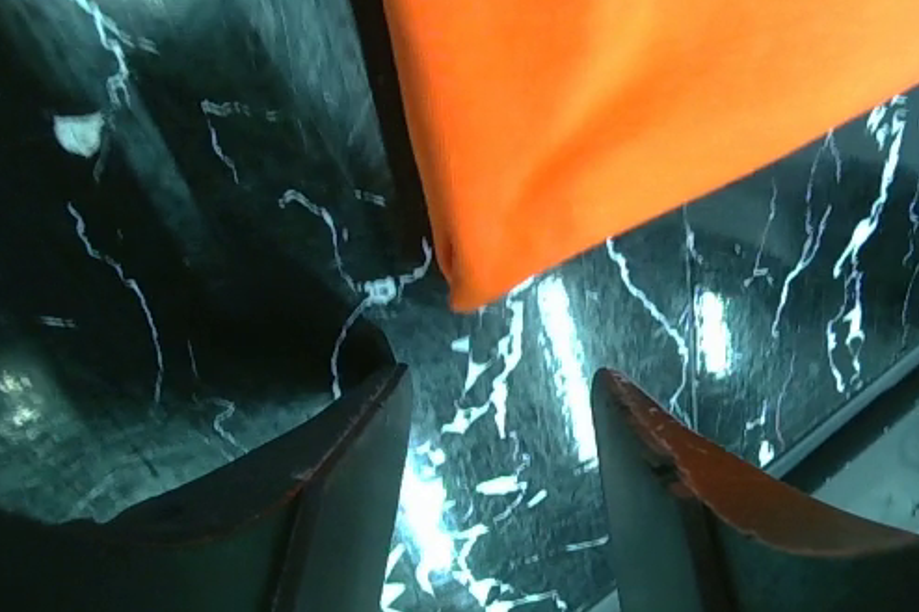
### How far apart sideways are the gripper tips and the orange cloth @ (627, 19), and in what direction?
right: 0.024 meters

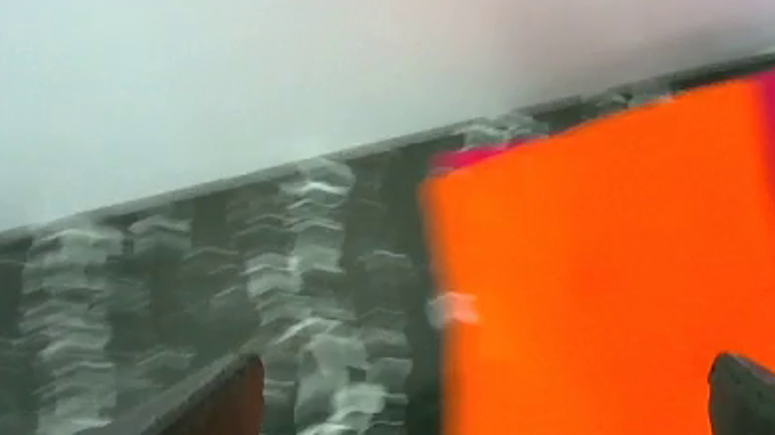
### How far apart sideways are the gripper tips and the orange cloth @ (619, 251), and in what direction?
right: 0.074 meters

